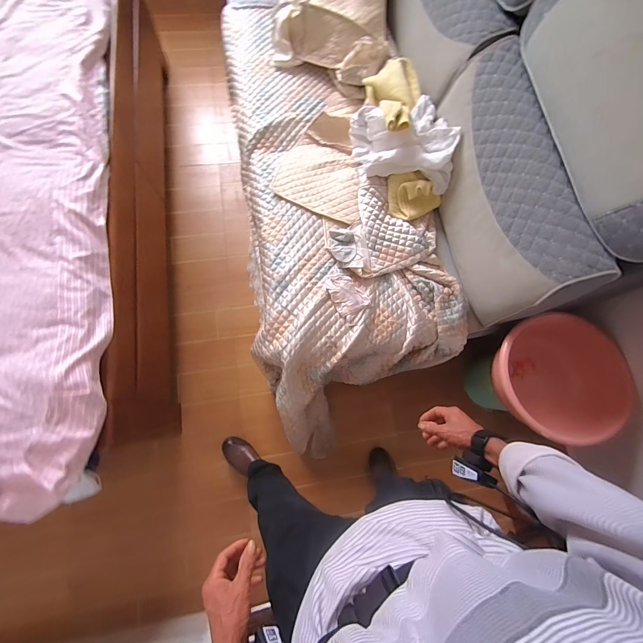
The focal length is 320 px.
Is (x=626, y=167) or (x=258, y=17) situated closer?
(x=626, y=167)

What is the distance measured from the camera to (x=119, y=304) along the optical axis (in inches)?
34.43

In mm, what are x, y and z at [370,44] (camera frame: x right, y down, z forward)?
(165, -935, 1091)

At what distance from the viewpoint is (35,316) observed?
743 mm

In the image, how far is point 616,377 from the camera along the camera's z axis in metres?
0.907

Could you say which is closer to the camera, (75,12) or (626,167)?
(626,167)

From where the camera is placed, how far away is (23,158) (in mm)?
852

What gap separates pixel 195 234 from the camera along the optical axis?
4.486ft

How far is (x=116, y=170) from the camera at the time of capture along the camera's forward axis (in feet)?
3.117

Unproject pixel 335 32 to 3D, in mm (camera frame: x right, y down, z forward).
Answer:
(46, -978, 1092)

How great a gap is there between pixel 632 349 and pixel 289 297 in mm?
925

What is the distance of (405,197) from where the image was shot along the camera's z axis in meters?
1.029

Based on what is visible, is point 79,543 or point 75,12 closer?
point 75,12

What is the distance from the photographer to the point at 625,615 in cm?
19.5

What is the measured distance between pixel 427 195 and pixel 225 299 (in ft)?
2.851

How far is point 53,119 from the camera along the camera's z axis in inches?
34.60

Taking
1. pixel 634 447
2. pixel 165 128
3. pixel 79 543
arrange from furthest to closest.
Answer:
pixel 165 128
pixel 79 543
pixel 634 447

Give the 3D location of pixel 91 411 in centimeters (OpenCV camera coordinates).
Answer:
(-50.4, 19.7, 70.7)

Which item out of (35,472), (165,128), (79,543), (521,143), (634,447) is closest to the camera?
(35,472)

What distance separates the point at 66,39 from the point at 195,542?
1.627 metres

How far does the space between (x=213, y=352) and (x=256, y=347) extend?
1.080 feet

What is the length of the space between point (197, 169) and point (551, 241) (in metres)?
1.378

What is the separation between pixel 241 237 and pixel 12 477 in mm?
1065
